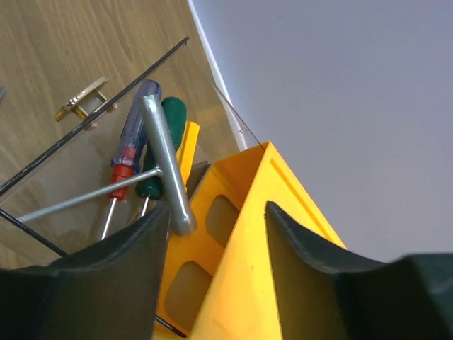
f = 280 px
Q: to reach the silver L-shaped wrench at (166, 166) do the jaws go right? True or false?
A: false
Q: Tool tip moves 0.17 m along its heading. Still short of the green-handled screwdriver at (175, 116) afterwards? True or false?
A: false
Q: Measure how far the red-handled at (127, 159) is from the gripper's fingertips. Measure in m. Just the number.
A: 0.084
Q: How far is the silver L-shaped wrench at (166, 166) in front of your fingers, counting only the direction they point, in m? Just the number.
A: 0.049
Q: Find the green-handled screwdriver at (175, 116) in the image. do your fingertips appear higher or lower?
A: lower
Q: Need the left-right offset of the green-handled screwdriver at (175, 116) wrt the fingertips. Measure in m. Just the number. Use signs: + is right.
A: -0.036
